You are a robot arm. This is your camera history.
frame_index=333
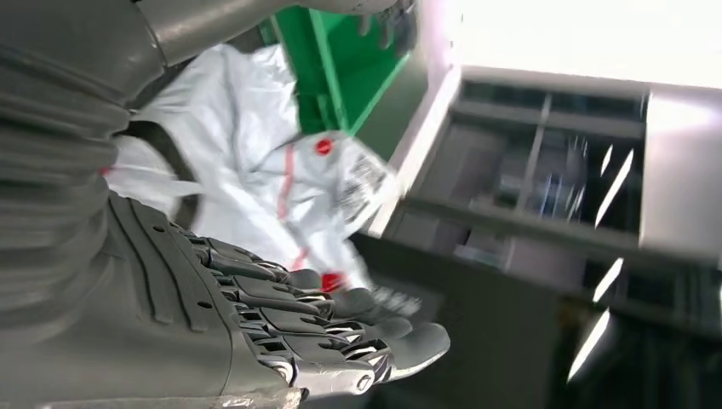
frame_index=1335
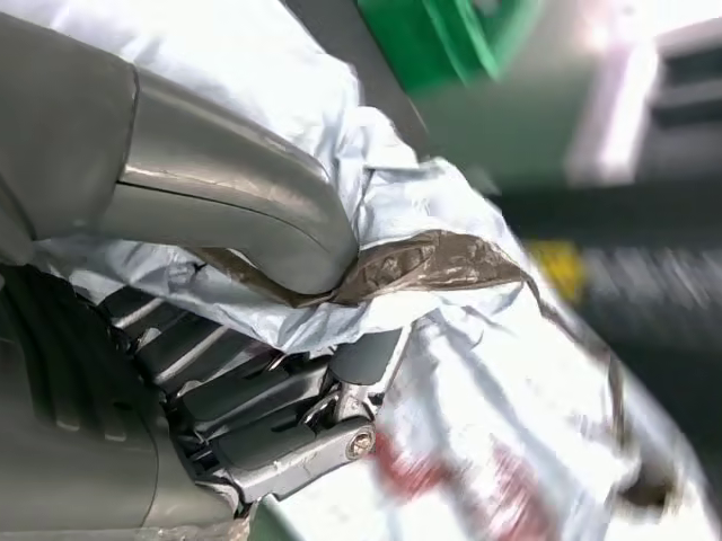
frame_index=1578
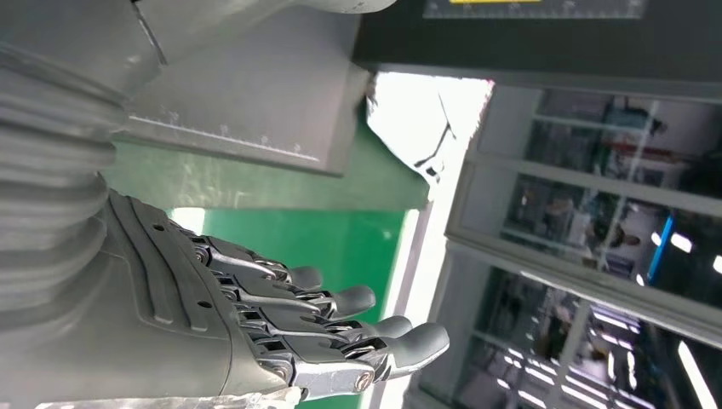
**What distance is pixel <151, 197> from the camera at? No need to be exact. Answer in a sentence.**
The camera's distance to pixel <151, 197> comes out to 35 cm.

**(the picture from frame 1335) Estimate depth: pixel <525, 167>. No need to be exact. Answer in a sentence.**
Pixel <525, 167> sits 74 cm from the camera.

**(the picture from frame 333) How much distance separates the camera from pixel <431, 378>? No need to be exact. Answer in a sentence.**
Pixel <431, 378> sits 30 cm from the camera.

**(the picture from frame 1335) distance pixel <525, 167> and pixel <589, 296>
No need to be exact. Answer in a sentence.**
Going straight from pixel <525, 167> to pixel <589, 296> covers 57 cm.

